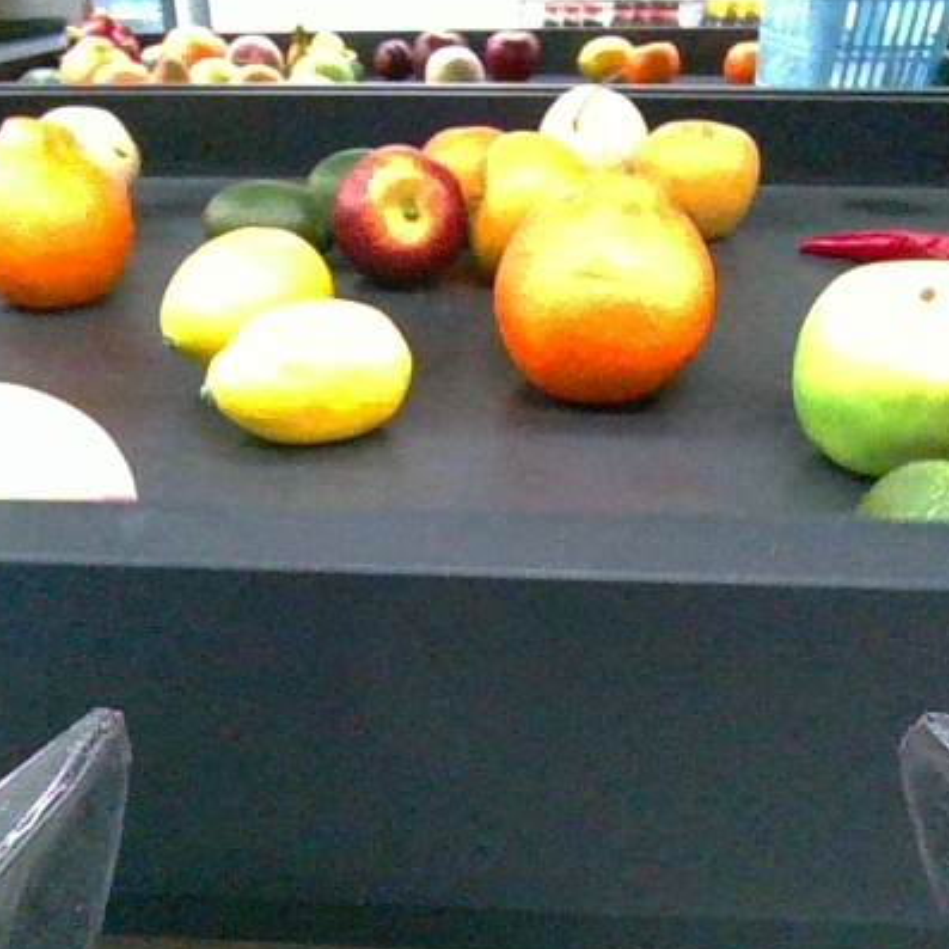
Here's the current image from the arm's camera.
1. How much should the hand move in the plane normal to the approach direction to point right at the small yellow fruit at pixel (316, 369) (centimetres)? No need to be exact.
Move 5 cm to the left and 6 cm down.
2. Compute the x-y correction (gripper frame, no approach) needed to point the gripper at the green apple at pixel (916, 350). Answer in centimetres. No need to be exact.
The alignment correction needed for the green apple at pixel (916, 350) in the gripper's frame is 15 cm to the right and 4 cm down.
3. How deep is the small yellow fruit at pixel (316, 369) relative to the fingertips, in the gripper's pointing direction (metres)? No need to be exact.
Close to 0.27 m.
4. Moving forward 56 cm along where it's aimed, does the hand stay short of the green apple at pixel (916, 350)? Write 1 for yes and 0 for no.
0
